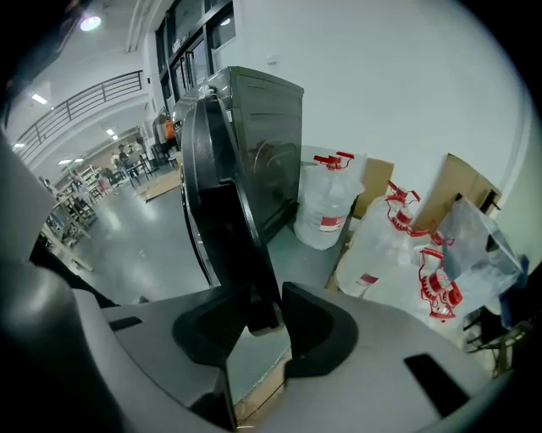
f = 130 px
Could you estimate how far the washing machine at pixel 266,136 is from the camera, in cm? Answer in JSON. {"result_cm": 41.8}
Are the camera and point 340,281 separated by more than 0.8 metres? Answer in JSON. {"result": false}
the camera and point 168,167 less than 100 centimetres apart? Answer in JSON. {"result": false}
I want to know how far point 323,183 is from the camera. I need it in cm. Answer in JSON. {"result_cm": 53.1}
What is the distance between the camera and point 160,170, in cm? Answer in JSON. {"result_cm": 287.8}
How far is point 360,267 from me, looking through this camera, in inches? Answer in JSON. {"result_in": 18.6}
